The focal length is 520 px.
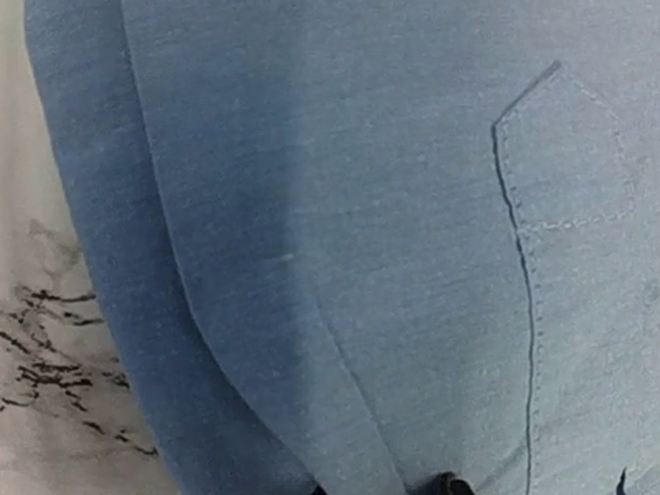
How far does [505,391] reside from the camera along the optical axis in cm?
9.6

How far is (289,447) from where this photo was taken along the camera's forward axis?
0.093m

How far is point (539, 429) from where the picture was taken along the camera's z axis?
0.323ft

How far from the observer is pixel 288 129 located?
0.084 m

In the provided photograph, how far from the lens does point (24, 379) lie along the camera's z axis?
8.8 centimetres

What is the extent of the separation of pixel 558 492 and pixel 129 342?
97 mm

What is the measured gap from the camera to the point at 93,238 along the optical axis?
8.5cm

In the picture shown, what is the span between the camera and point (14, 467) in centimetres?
9.1

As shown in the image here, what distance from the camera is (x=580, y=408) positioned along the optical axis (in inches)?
3.90

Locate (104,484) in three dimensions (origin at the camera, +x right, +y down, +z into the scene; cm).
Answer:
(-4.7, 4.8, 9.4)

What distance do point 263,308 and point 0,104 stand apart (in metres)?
0.060

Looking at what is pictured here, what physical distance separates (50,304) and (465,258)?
0.076 meters

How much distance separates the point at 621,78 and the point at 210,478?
0.373 feet

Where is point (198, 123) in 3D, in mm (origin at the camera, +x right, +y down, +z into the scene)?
(-22, -20, 83)

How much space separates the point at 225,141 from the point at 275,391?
0.145 feet

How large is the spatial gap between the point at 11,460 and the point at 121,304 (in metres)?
0.046

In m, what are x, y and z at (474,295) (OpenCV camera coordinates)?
(0.026, 0.009, 0.092)

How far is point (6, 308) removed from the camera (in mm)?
85
